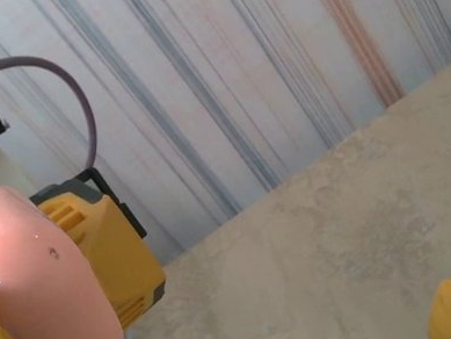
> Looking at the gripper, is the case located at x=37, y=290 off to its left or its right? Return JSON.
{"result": "left"}
